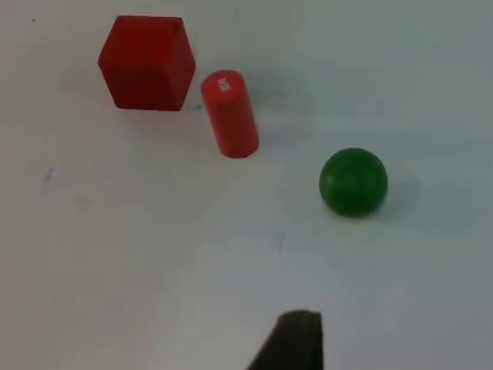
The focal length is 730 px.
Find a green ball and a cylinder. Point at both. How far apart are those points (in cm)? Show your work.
Green ball: at (352, 180), depth ~ 45.4 cm
Cylinder: at (230, 111), depth ~ 47.8 cm
Offset across the image ~ 9.1 cm
Depth offset = 47.8 - 45.4 = 2.4 cm
Straight-line distance = sqrt(offset across the image**2 + depth offset**2) = sqrt(9.1**2 + 2.4**2) = 9.4 cm
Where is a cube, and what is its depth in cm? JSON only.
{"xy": [145, 61], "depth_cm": 50.8}
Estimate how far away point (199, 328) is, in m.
0.431
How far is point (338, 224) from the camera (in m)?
0.474
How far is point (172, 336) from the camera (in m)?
0.429
